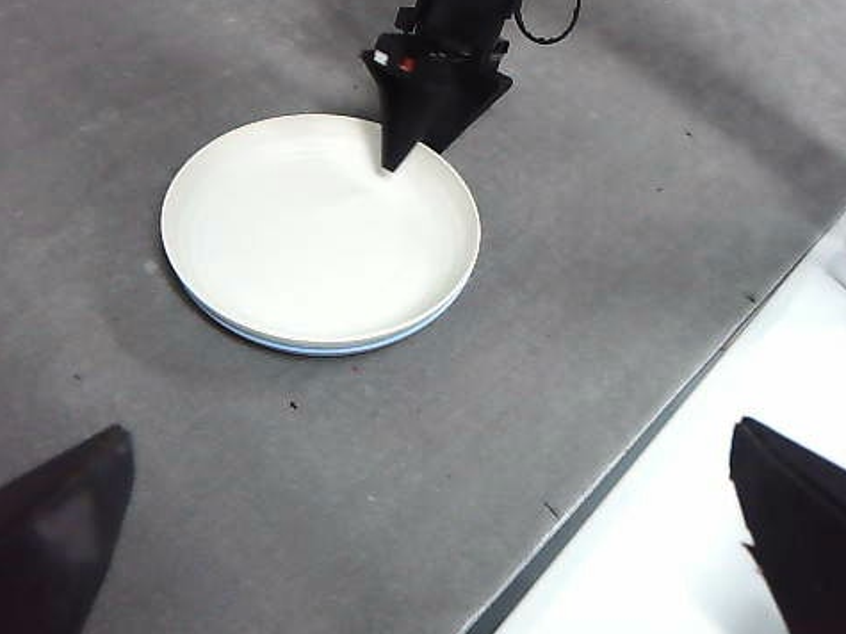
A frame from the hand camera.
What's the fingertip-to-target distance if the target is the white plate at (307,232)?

43.5cm.

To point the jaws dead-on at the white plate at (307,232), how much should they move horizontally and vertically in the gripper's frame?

8.8cm left, then 10.9cm down.

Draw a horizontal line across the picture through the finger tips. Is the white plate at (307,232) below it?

No.

